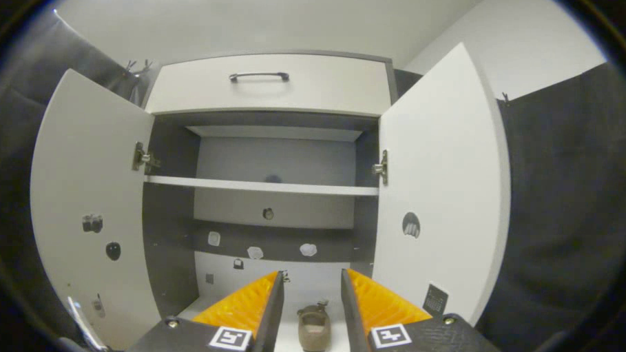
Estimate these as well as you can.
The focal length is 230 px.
[request] Quick one: depth of the handle at column 262, row 75 (inches)? Tell me briefly.
[reply] It's 14.4 in away.
[request] Report the point-to-point distance between the handle at column 262, row 75 and pixel column 217, row 152. Give it in inches. Tell me briefly.
[reply] roughly 14.4 in
[request] Say the depth of pixel column 337, row 339. Give it in inches. Tell me briefly.
[reply] Roughly 17.4 in from the viewpoint.
[request] Is it the small brown slipper at column 313, row 328 or pixel column 222, row 297 that's closer to the camera? Tell me briefly.
[reply] Pretty sure it's the small brown slipper at column 313, row 328.
[request] Quick one: depth of pixel column 150, row 288 (inches)? Tell me briefly.
[reply] Its depth is about 12.4 in.
[request] Estimate depth: pixel column 217, row 152. Give it in inches. Tell me briefly.
[reply] Roughly 25.2 in.
[request] What distance is there between the small brown slipper at column 313, row 328 and pixel column 150, row 288 (inches)? Tell me briefly.
[reply] I'd say 15.7 in.
[request] What's the distance from my viewpoint to pixel column 336, row 53 (inches)? Tell me briefly.
[reply] About 16.0 in.
